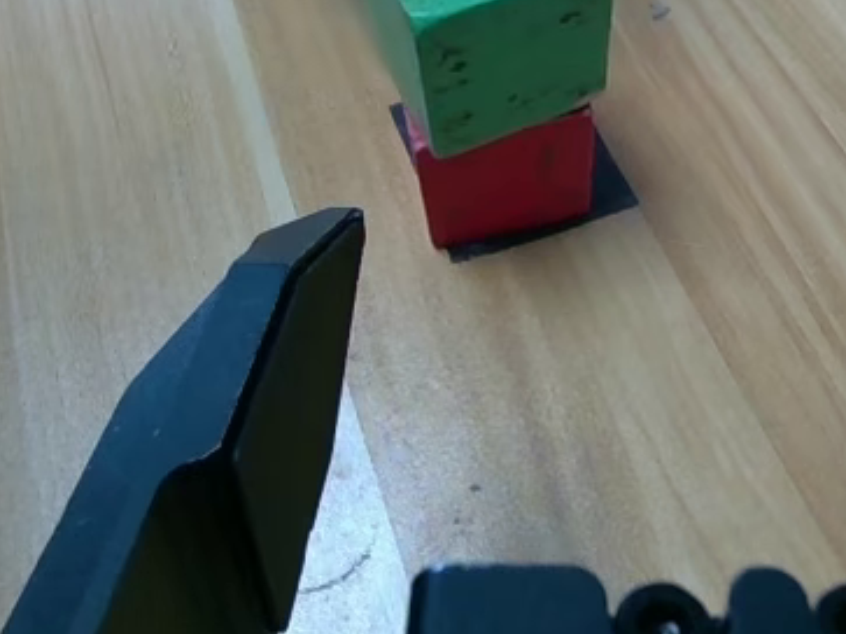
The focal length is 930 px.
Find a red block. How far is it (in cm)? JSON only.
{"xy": [520, 182], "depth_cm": 21.3}
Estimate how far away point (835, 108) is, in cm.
24.8
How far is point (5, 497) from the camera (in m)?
0.192
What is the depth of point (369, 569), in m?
0.182
